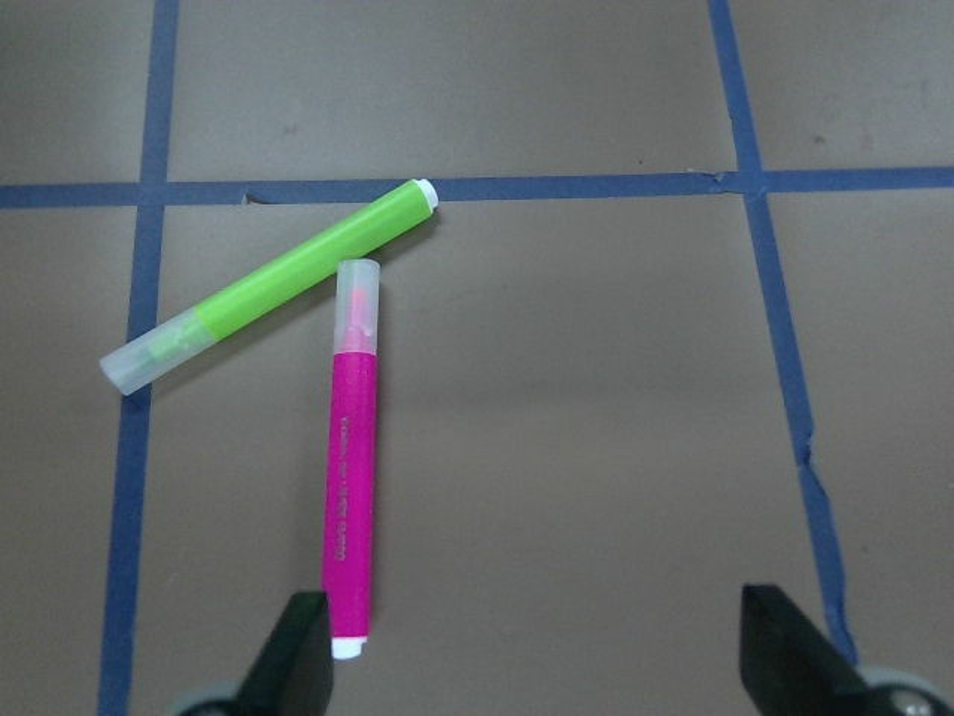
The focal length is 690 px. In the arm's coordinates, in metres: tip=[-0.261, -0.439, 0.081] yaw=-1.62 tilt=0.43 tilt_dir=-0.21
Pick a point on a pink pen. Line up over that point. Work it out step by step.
Pink pen: at (349, 491)
Going straight down, the gripper lands at: (501, 600)
Error right in the image: about -0.050 m
Error up in the image: about 0.035 m
Image right, in the arm's axes = (cos(yaw), sin(yaw)) = (cos(-1.62), sin(-1.62)) = (-0.049, -0.999)
Image up, in the arm's axes = (-sin(yaw), cos(yaw)) = (0.999, -0.049)
Move = error right * image right + error up * image up = -0.050 * (-0.049, -0.999) + 0.035 * (0.999, -0.049) = (0.037, 0.048) m
New position = tip + move = (-0.261, -0.439) + (0.037, 0.048) = (-0.224, -0.391) m
Length of the move = sqrt(0.037^2 + 0.048^2) = 0.061 m
Lined up before the move (within 0.02 m)? 0.061 >= 0.02, so no
